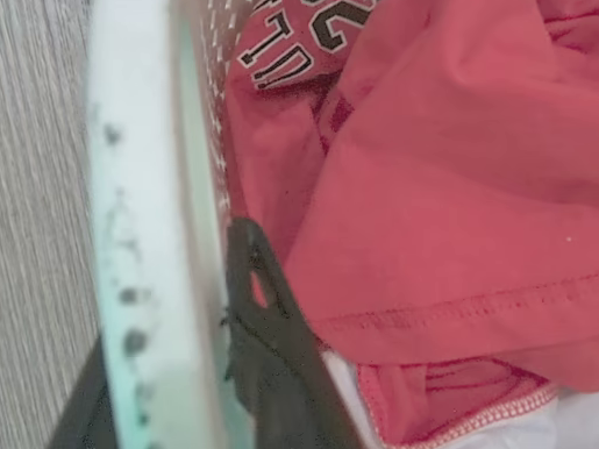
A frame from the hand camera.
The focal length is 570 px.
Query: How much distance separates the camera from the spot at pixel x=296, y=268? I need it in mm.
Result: 172 millimetres
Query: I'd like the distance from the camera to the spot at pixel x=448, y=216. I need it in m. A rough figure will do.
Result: 0.17 metres
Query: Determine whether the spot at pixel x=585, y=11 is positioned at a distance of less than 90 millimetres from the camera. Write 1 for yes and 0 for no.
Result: 0
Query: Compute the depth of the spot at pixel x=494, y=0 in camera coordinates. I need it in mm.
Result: 154 millimetres
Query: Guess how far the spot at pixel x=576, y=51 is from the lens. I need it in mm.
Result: 192 millimetres
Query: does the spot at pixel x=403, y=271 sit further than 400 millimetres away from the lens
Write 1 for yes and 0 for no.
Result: 0
